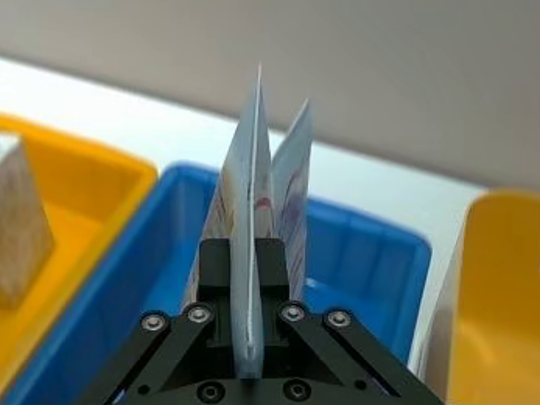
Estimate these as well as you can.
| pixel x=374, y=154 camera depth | 21.1in |
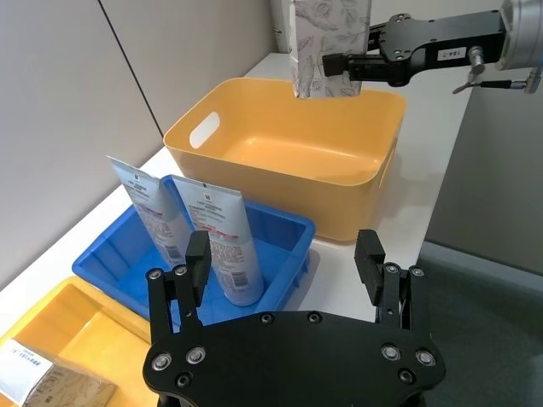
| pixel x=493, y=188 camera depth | 36.7in |
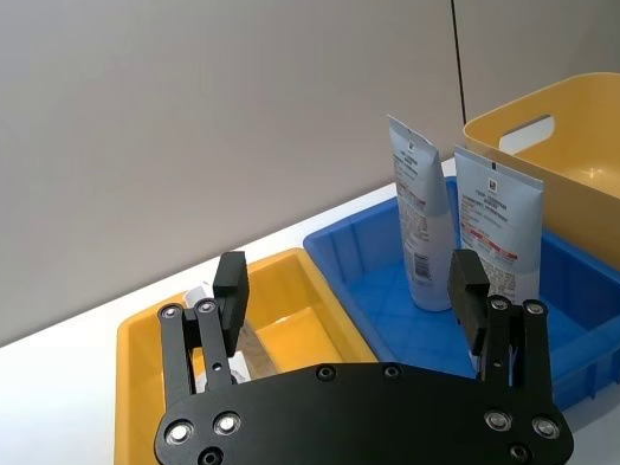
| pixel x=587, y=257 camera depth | 13.3in |
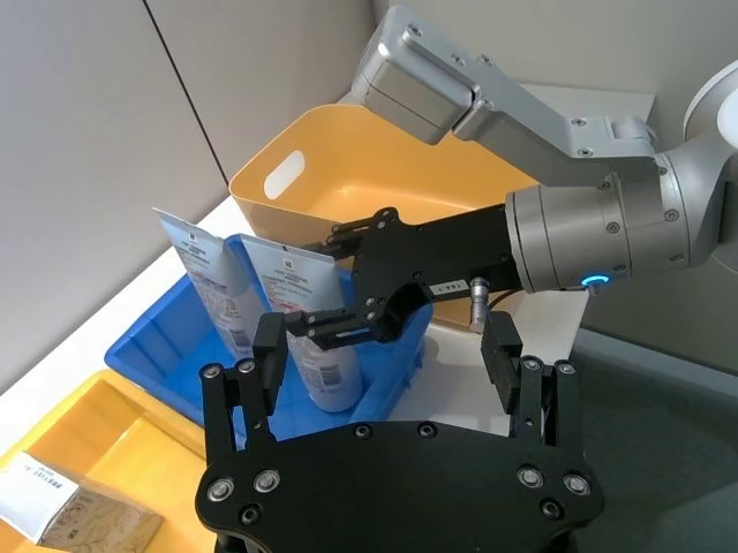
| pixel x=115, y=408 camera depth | 14.7in |
